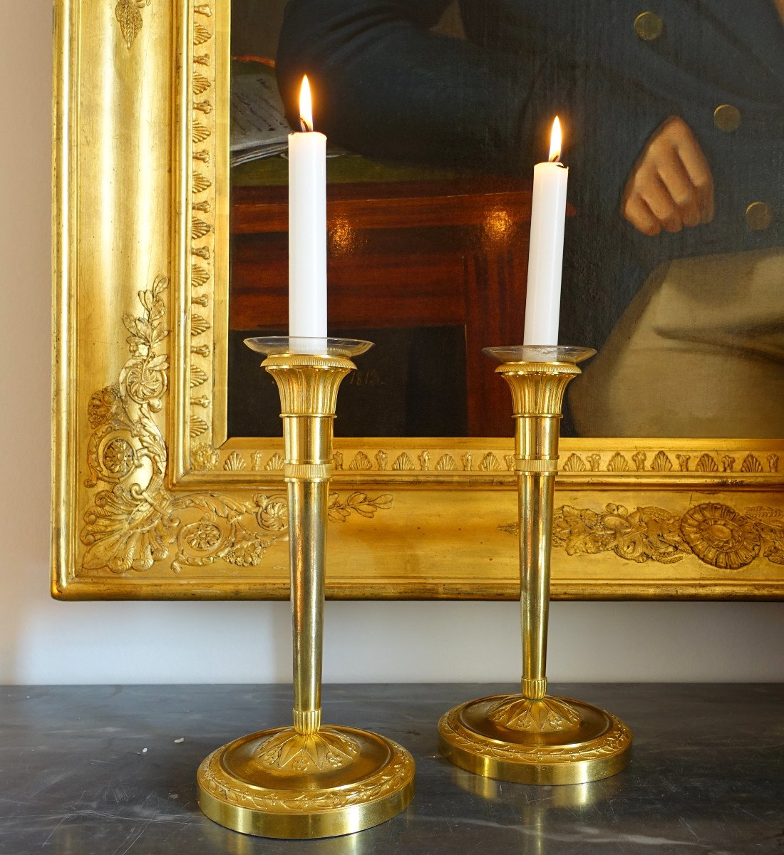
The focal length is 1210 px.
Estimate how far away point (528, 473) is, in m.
0.814
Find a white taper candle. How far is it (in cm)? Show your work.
Location: (306, 226)
Edge pixels: (306, 77), (308, 336)
Apparent span = √((308 − 306)² + (336 − 77)²) = 259 px
Real span ≈ 15.3 cm
Depth = focal length × real span ÷ apparent span = 1210 × 15.3 ÷ 259 = 71.5 cm
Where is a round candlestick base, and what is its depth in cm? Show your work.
Location: (306, 782)
Edge pixels: (198, 787), (412, 777)
Apparent span = √((412 − 198)² + (787 − 777)²) = 214 px
Real span ≈ 12.8 cm
Depth = focal length × real span ÷ apparent span = 1210 × 12.8 ÷ 214 = 72.4 cm
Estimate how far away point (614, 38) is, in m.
0.941
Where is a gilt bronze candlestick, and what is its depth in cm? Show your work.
Location: (307, 751)
Edge pixels: (307, 836), (311, 340)
Apparent span = √((311 − 307)² + (836 − 340)²) = 496 px
Real span ≈ 29.9 cm
Depth = focal length × real span ÷ apparent span = 1210 × 29.9 ÷ 496 = 72.9 cm
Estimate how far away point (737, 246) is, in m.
0.945
